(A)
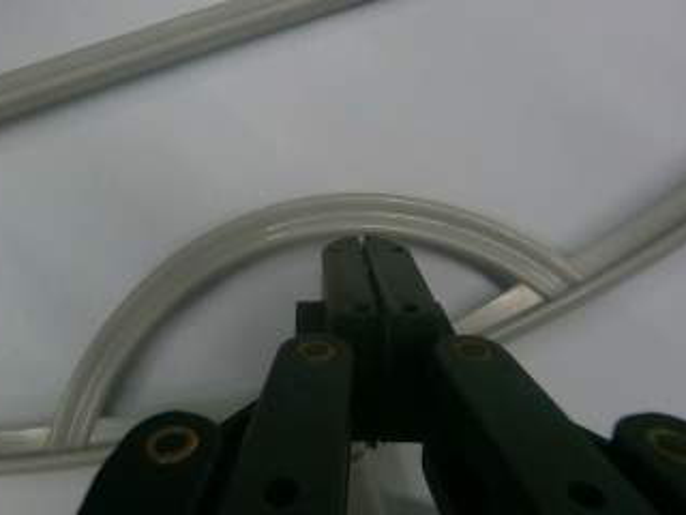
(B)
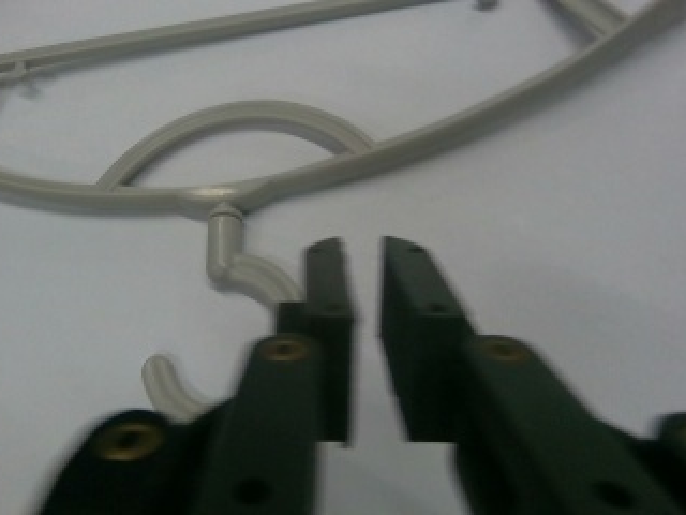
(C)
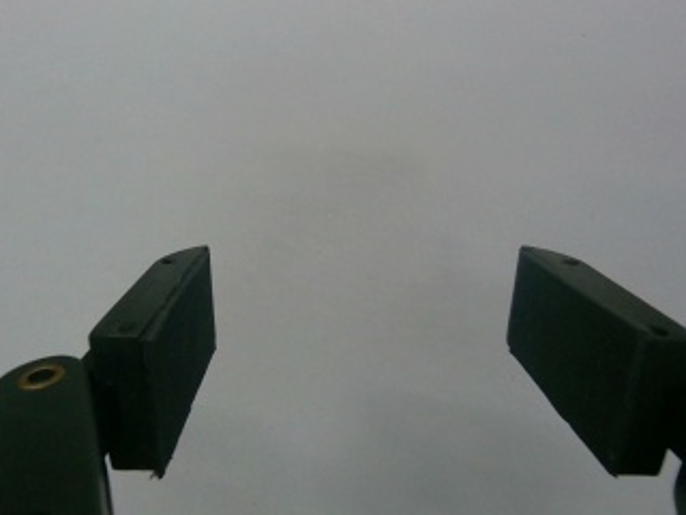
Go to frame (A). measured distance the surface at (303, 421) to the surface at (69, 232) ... 5.3 in
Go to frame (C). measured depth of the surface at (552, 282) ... 3.5 in
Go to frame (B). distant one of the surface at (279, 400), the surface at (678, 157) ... The surface at (678, 157)
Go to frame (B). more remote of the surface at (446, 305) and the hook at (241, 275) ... The hook at (241, 275)
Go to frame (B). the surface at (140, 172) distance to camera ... 8.0 in
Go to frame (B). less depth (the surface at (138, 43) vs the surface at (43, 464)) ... The surface at (43, 464)
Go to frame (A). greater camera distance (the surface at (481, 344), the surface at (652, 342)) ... The surface at (652, 342)
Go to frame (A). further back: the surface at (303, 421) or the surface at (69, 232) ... The surface at (69, 232)
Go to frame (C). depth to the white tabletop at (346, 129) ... 8.6 in
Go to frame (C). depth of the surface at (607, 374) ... 2.9 in
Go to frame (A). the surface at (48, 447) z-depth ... 5.2 in
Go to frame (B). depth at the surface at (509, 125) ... 7.3 in
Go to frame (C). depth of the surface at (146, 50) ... 10.1 in
